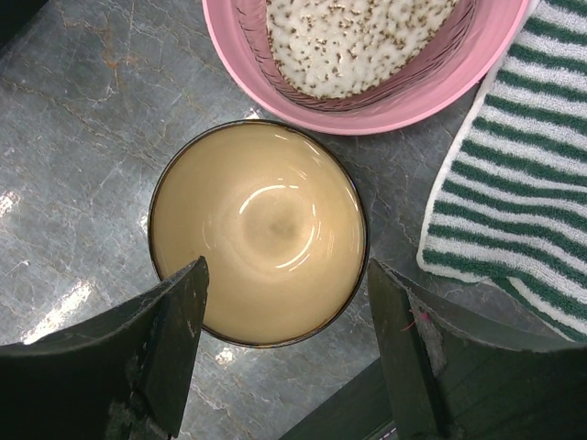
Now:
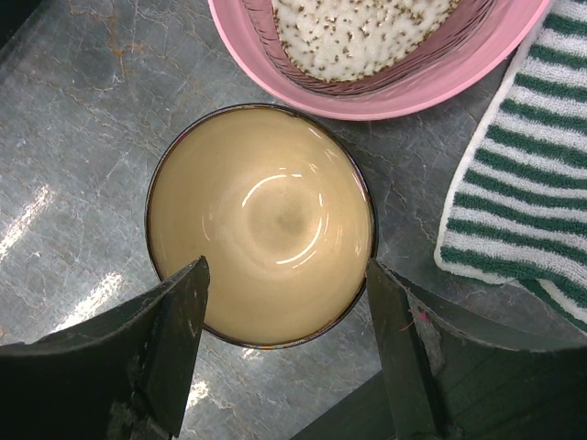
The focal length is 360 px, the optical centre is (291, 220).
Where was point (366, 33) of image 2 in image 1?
[354, 55]
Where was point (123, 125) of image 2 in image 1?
[117, 135]
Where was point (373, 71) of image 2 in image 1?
[361, 90]
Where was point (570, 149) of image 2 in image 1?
[532, 162]
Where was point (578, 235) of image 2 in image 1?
[541, 238]
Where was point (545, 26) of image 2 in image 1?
[509, 54]
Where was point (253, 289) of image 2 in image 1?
[250, 292]
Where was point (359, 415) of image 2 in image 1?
[350, 408]
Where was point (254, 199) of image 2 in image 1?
[249, 207]
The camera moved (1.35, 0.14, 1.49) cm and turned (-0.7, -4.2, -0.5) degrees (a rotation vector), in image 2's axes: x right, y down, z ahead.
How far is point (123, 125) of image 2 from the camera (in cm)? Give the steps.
In image 1: (117, 135)
Lens distortion: small
Corrected for the turn = (117, 135) rotated by (0.7, 4.2, 0.5) degrees = (149, 132)
Parallax in x = 149 - 123 = 26 px
Pixels from centre = 149 - 291 = -142 px
Depth = (focal length * move right - pixels from centre * move ahead) / parallax = (360 * 1.35 - (-142) * 1.49) / 26 = (486 - (-211.58)) / 26 = 697.58 / 26 = 26.8 cm
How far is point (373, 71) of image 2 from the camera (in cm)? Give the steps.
In image 1: (361, 90)
Lens distortion: small
Corrected for the turn = (361, 90) rotated by (0.7, 4.2, 0.5) degrees = (390, 83)
Parallax in x = 390 - 373 = 17 px
Pixels from centre = 390 - 291 = 99 px
Depth = (focal length * move right - pixels from centre * move ahead) / parallax = (360 * 1.35 - 99 * 1.49) / 17 = (486 - 147.51) / 17 = 338.49 / 17 = 19.9 cm
